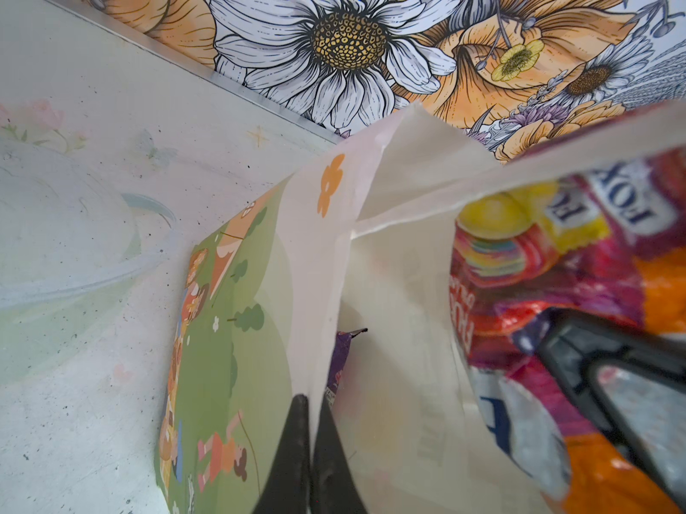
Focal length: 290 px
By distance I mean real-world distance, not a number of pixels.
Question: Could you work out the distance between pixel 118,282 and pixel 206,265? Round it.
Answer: Looks like 11cm.

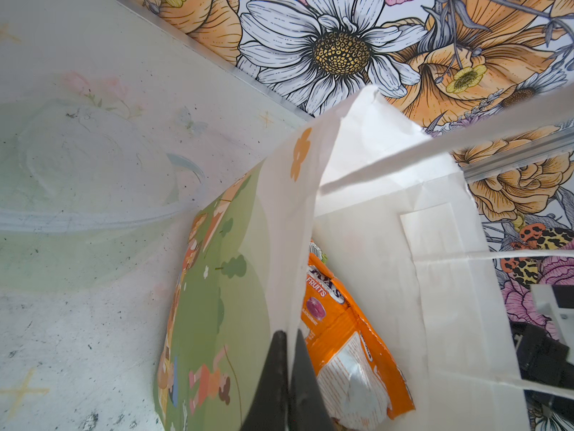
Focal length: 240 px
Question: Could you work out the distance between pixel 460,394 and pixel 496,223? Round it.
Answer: Looks like 69cm.

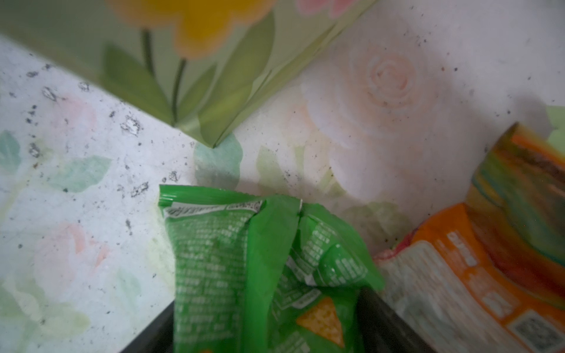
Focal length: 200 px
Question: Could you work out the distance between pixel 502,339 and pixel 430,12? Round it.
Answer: Looks like 18cm.

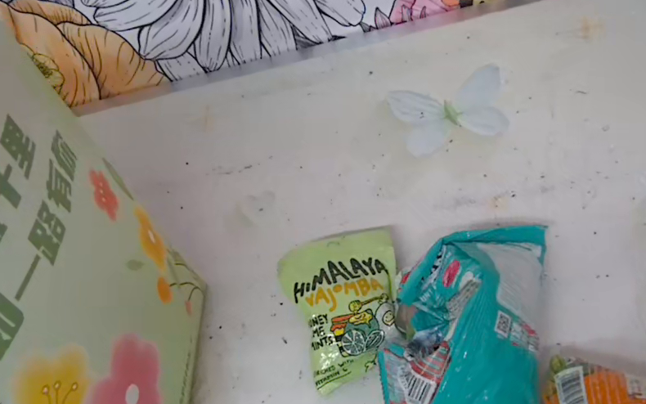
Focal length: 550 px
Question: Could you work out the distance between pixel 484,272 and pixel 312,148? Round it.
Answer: Looks like 25cm.

